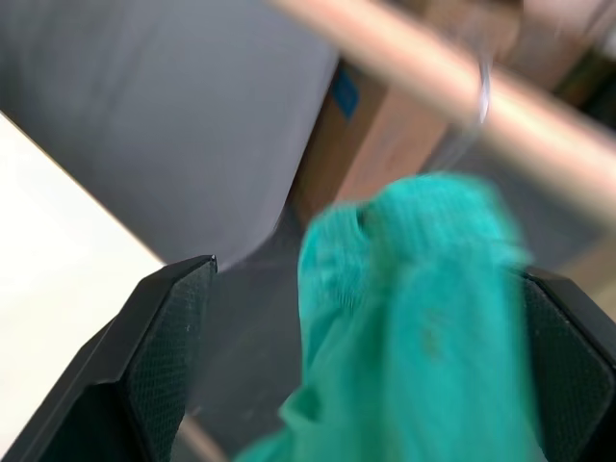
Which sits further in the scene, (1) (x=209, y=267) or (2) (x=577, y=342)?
(1) (x=209, y=267)

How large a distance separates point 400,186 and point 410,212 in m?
0.010

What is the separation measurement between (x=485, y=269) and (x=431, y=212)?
1.7 centimetres

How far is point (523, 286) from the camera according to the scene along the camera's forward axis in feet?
0.273

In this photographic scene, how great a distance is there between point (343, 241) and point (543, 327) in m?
0.054

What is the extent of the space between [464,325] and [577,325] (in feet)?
0.065

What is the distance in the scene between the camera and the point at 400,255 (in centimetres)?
8.9

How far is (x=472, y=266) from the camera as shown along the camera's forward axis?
0.082 meters

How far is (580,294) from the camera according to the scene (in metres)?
0.078

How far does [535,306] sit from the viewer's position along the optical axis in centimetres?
8.0

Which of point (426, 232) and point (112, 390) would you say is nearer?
point (112, 390)

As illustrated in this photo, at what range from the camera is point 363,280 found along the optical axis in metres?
0.104

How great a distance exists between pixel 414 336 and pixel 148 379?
5.3 centimetres

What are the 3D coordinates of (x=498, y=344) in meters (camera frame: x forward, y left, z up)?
(0.080, -0.041, -0.024)

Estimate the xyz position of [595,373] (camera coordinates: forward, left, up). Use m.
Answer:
(0.065, -0.051, -0.025)

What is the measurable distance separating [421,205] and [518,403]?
4.7 centimetres

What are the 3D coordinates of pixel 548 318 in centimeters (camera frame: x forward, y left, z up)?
(7.7, -5.0, -1.8)

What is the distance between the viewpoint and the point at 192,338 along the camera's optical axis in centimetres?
8.9

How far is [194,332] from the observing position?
91 millimetres

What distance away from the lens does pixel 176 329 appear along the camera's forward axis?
78 millimetres
